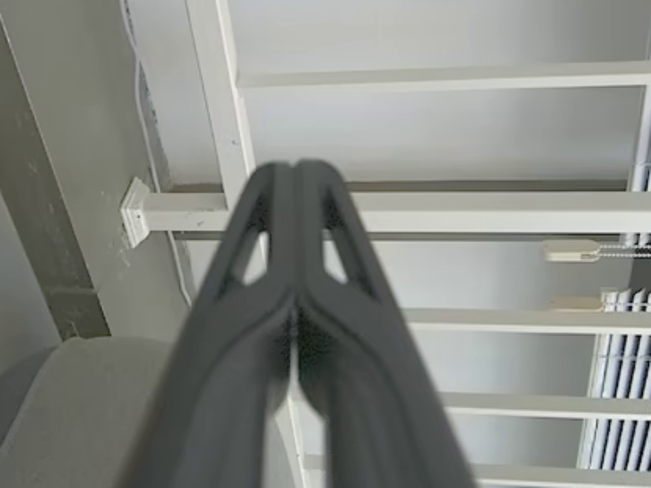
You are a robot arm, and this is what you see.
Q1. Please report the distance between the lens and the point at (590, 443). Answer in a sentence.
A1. Measured from the camera, the point at (590, 443) is 53 in away.

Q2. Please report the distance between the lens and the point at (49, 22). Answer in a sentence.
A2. Measured from the camera, the point at (49, 22) is 31 in away.

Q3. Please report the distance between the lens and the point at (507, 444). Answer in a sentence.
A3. Measured from the camera, the point at (507, 444) is 55 in away.

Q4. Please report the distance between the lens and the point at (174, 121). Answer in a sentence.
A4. Measured from the camera, the point at (174, 121) is 47 in away.

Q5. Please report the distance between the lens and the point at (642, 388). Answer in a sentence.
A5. Measured from the camera, the point at (642, 388) is 50 in away.

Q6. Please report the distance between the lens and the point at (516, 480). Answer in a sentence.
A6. Measured from the camera, the point at (516, 480) is 53 in away.

